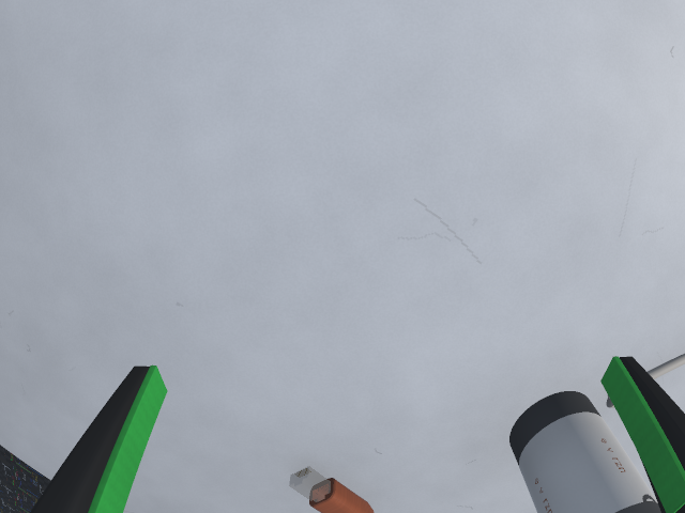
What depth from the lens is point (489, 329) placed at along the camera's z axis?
0.14m

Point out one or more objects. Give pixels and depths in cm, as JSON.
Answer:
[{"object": "plug", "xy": [328, 493], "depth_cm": 16.4}]

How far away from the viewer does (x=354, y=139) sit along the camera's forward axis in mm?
121

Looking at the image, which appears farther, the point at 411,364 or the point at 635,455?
the point at 635,455

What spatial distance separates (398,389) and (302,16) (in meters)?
0.14

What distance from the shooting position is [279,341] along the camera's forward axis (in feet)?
0.48

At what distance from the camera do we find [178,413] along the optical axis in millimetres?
161

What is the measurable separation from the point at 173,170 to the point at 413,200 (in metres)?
0.08

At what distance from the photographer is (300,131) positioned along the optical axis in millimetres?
121

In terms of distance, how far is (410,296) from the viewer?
0.458 ft

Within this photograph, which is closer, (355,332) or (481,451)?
(355,332)

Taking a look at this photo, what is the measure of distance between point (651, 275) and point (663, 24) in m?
0.10

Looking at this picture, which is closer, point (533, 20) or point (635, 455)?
point (533, 20)

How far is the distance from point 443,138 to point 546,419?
0.12 metres

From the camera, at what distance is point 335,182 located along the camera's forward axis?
0.13 meters

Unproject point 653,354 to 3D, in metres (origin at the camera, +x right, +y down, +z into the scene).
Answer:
(0.144, 0.046, 0.150)

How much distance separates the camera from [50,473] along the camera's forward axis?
0.19m

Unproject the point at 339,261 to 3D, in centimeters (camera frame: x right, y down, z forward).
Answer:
(-0.1, 0.2, 13.5)
